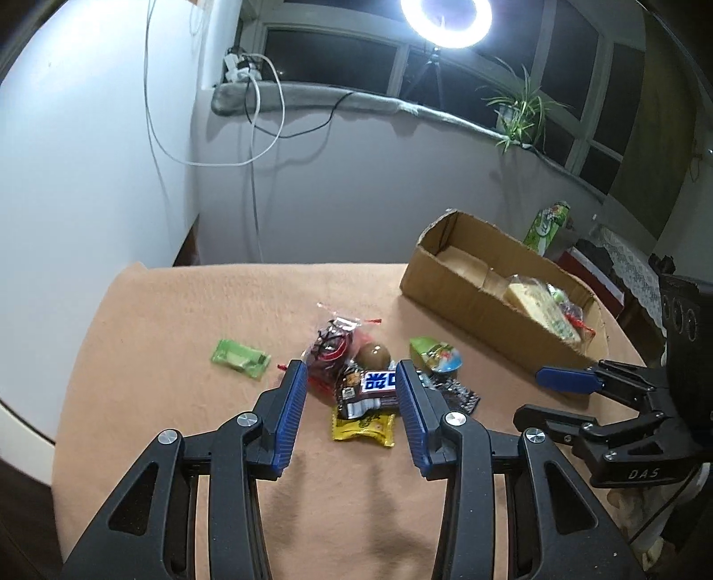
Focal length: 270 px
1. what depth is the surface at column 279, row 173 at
590 millimeters
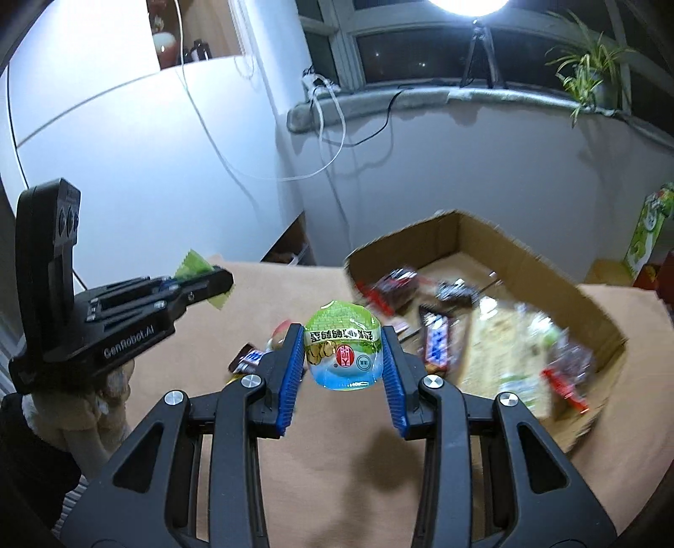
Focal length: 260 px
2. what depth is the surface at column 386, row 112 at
531 millimeters
